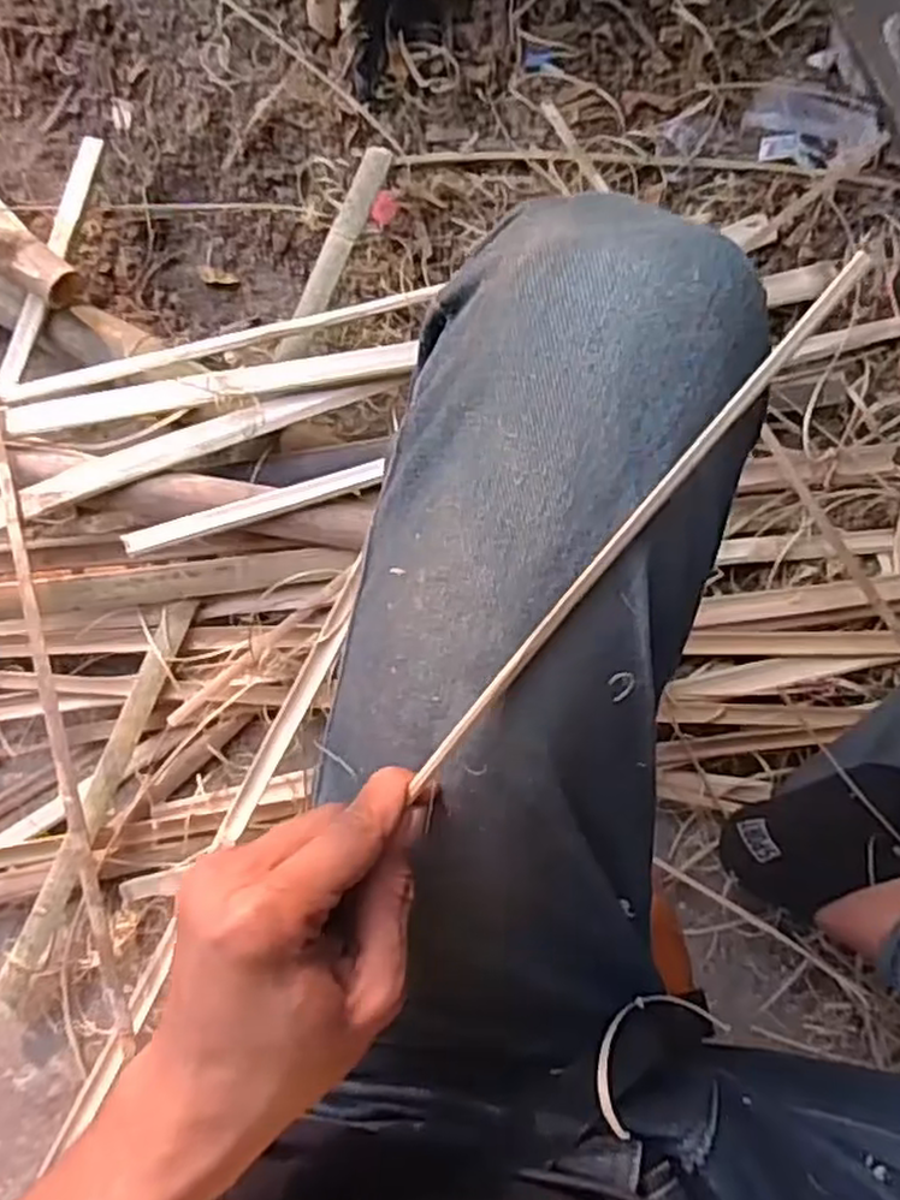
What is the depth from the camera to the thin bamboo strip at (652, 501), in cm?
28.0
